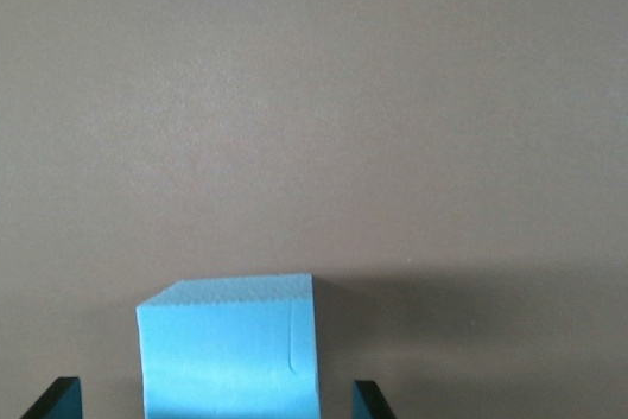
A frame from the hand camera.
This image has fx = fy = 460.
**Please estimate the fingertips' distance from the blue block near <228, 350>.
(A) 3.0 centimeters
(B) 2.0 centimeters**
A

